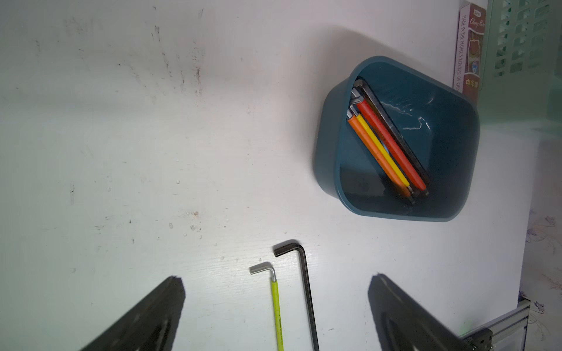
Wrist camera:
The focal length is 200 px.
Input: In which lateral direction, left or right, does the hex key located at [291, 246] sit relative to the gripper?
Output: Right.
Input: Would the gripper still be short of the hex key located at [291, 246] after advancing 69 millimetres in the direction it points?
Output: Yes.
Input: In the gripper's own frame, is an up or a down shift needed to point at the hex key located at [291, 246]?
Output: Down.
